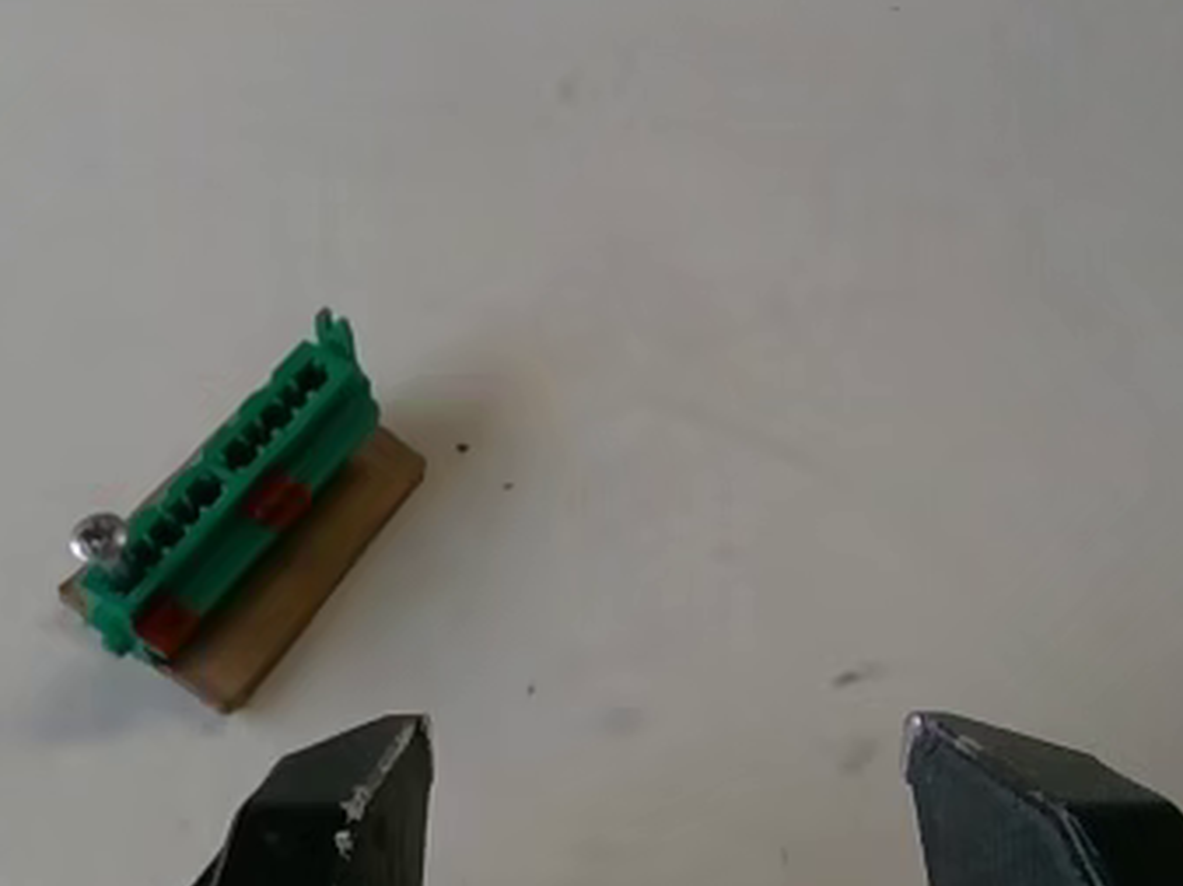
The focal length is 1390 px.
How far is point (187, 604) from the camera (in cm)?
16.4
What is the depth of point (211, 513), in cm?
16.3
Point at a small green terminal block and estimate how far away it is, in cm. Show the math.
Position in the image: (159, 572)
Edge pixels: (95, 624), (354, 364)
Apparent span = sqrt((354 - 95)^2 + (624 - 364)^2) = 367 px
Real span ≈ 4.5 cm
Distance from the camera = focal length * real span / apparent span = 1390 * 4.5 / 367 = 17.0 cm
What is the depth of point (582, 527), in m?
0.182
